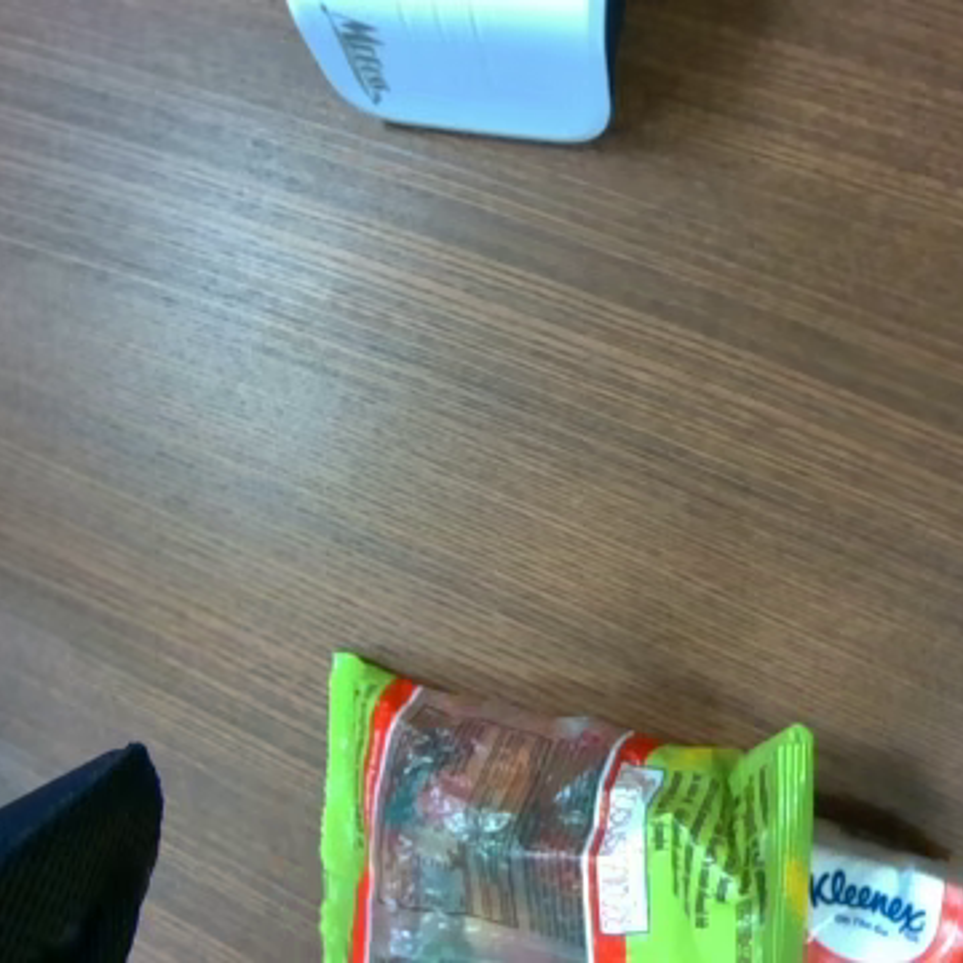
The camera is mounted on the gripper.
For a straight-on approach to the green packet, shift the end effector 0 inches to the left and 4 inches down.
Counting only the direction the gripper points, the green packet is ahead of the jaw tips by 3 inches.
